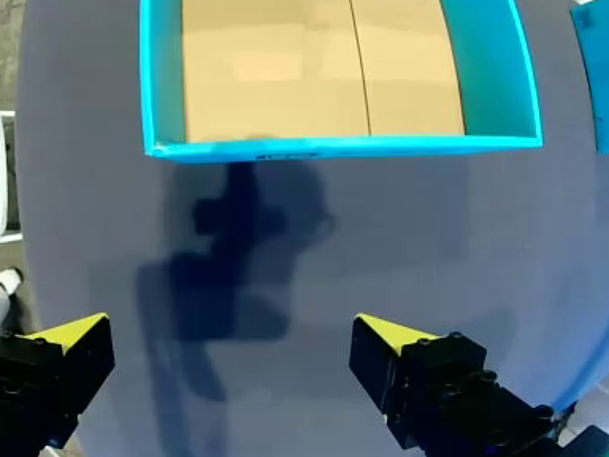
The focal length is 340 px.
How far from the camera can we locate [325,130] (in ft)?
1.210

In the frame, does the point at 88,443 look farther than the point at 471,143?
Yes

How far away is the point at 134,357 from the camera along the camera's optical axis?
1.232ft

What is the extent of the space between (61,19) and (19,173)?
21.6cm

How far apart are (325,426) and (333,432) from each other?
0.87 inches

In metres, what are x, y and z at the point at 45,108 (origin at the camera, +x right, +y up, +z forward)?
(-0.315, 0.145, 0.303)

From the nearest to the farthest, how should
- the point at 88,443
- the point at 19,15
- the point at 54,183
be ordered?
the point at 54,183 < the point at 88,443 < the point at 19,15

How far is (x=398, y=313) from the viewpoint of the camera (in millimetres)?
429

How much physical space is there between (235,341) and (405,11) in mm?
476

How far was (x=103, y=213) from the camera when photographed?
34.0cm

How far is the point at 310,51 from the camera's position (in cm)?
35.0

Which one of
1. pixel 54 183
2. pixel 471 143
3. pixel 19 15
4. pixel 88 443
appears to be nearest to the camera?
pixel 471 143

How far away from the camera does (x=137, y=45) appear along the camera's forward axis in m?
0.315

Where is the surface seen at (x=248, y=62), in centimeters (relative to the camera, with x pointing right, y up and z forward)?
(-5.8, 18.5, 33.9)

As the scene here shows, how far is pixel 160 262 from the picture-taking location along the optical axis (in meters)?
0.362

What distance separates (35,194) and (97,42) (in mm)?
211

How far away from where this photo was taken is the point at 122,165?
1.101 ft

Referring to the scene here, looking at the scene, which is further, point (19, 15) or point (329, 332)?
point (19, 15)

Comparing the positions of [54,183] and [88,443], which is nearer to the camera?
[54,183]

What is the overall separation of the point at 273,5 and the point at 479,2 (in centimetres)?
25.9

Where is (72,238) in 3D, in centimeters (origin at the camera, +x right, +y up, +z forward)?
(-27.8, -1.9, 33.7)

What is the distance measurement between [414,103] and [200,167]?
27.2 centimetres

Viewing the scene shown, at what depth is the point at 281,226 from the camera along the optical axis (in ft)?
1.249
